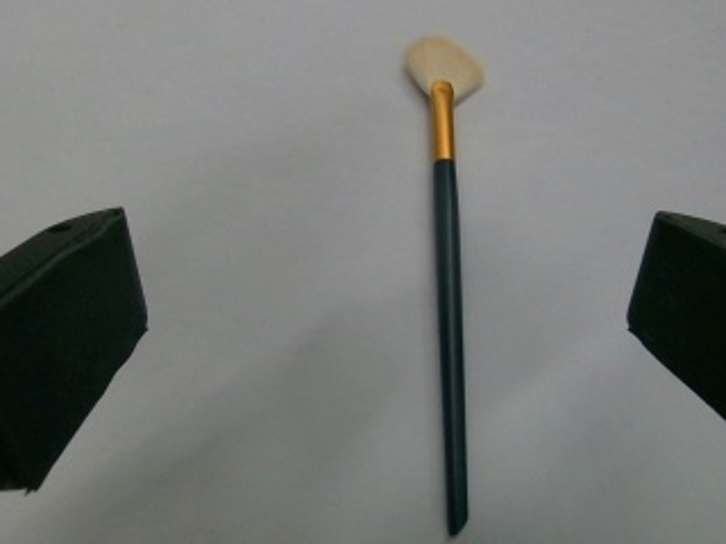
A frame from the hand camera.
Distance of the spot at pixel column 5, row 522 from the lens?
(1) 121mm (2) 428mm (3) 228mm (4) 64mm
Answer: 1
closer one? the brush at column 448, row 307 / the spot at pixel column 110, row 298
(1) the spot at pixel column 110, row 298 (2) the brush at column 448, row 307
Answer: 1
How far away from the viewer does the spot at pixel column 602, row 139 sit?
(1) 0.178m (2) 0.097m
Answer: 1
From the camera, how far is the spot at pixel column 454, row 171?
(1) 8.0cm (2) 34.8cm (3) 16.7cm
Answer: 3
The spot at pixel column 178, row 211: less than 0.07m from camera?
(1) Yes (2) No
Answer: 2
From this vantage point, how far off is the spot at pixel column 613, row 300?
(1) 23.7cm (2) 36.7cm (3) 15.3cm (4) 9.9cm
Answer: 3
